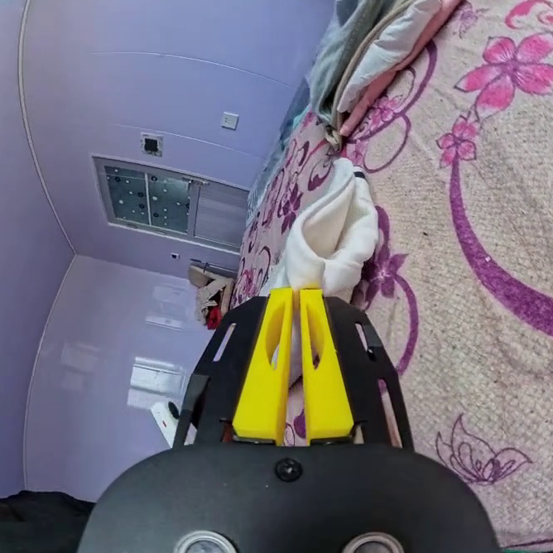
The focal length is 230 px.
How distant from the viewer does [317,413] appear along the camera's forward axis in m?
0.060

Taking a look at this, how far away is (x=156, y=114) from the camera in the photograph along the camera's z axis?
133.7 centimetres

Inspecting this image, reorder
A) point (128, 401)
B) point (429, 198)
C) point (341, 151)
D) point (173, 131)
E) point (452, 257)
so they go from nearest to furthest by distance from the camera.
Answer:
point (452, 257), point (429, 198), point (341, 151), point (173, 131), point (128, 401)

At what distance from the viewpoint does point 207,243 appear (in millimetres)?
2586

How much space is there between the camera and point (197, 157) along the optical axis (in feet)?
5.484

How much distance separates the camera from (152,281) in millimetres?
3072

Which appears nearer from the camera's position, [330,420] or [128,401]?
[330,420]

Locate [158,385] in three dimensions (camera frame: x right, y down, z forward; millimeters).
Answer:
(-1432, 1274, 2430)

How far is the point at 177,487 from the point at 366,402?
5.7 cm

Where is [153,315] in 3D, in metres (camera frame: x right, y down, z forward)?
(-1.634, 0.499, 2.850)

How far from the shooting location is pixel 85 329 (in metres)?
2.439

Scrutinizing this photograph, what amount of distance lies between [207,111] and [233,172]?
0.542 m

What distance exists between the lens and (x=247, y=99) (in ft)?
4.148

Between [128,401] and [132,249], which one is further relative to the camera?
[132,249]

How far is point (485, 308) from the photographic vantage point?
11.6 centimetres

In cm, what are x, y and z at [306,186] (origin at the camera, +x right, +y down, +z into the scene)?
(7.3, -22.2, 55.4)

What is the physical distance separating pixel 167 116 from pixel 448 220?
6.110 feet

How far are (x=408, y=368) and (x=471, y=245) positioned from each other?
0.110 meters

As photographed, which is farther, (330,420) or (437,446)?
(437,446)

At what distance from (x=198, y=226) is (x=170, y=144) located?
95.9cm

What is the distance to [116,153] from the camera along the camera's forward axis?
5.239 ft

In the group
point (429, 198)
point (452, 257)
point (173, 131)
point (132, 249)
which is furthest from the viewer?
point (132, 249)

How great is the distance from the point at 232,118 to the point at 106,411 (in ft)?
10.474
